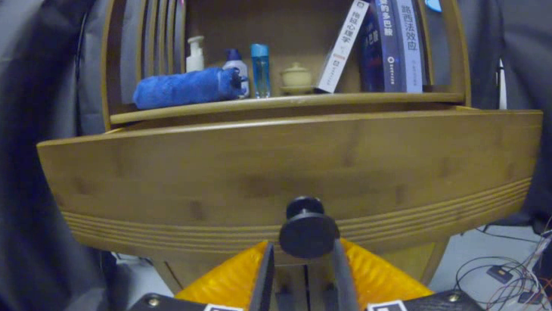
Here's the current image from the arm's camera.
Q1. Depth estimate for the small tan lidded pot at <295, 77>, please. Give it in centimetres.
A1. ~50.6 cm

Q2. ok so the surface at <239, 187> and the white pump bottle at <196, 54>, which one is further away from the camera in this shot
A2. The white pump bottle at <196, 54>

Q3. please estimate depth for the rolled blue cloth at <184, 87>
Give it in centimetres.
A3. ~33.9 cm

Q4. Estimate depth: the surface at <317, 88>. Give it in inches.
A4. ~18.8 in

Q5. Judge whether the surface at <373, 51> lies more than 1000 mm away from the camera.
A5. No

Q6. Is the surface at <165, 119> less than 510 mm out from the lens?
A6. Yes

